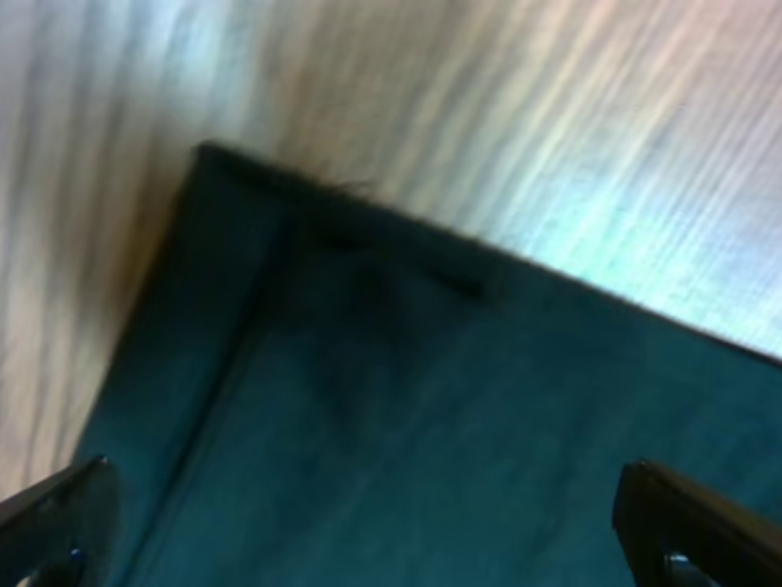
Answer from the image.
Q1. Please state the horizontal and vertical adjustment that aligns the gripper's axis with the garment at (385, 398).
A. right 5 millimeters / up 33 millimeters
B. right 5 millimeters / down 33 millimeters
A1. B

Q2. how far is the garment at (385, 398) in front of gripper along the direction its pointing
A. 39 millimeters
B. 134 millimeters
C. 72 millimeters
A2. C

